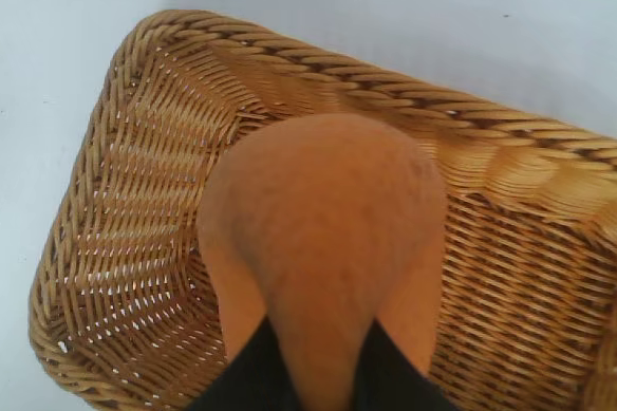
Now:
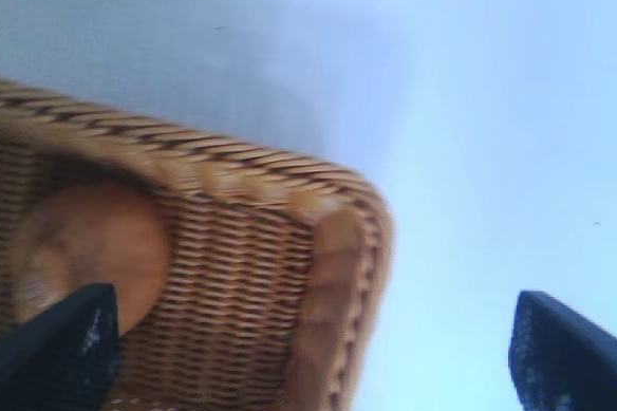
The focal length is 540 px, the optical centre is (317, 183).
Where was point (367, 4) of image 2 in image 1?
out of view
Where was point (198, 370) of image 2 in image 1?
[454, 402]
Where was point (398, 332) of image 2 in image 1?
out of view
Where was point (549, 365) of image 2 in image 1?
on the gripper
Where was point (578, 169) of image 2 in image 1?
out of view
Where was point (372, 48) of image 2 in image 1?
out of view
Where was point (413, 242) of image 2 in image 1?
out of view
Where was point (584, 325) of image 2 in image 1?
on the gripper
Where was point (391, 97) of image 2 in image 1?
out of view
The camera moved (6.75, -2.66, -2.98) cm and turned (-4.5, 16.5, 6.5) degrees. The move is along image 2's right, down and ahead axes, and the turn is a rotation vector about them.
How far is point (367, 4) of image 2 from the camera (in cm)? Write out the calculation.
Match in image 1: out of view, so can't triangulate
Depth by eye ≈ 32.3 cm
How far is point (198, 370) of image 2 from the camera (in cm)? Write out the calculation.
Match in image 1: (454, 402)
Lens distortion: small
With the camera's turn undone = (454, 402) rotated by (4.5, -16.5, -6.5) degrees = (314, 340)
Disparity in x = 314 - 198 = 116 px
Pixels from centre = 314 - 317 = -3 px
Depth = (focal length * move right - pixels from centre * move ahead) / disparity = (540 * 6.75 - (-3) * (-2.98)) / 116 = (3645 - 8.94) / 116 = 3636.06 / 116 = 31.3 cm
